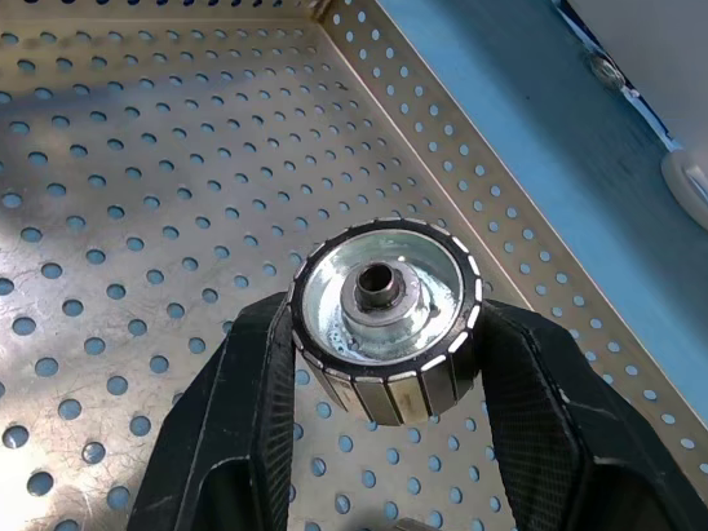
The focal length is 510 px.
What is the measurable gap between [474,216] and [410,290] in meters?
0.209

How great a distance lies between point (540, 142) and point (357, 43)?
17.7 centimetres

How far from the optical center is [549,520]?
6.6 centimetres

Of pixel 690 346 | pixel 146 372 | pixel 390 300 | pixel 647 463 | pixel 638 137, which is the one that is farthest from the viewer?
pixel 638 137

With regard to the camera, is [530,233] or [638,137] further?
[638,137]

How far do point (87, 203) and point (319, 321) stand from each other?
128 mm

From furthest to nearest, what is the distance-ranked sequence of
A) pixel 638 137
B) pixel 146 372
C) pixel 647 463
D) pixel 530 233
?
pixel 638 137 > pixel 530 233 > pixel 146 372 > pixel 647 463

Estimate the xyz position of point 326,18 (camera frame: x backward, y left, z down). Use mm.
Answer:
(-317, 17, -154)

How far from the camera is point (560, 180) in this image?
0.391 m

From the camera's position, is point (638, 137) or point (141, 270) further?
point (638, 137)

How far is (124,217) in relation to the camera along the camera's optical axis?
7.38 inches

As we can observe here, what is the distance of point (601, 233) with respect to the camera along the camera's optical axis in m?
0.383

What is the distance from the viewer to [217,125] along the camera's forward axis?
0.770ft

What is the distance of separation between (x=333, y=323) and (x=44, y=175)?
14.2cm

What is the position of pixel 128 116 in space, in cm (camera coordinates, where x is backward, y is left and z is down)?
(-21.0, 9.5, -6.3)

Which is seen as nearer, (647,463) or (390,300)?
(647,463)

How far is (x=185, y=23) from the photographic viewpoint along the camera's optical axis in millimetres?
254

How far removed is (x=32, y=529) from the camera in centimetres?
13.1

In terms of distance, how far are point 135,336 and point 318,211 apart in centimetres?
10.6

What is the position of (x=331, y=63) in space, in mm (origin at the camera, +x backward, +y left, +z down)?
(-306, 14, -121)

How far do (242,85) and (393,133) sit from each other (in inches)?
3.72

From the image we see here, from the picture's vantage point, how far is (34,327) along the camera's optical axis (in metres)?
0.154

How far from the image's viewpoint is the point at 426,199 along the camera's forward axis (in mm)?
291
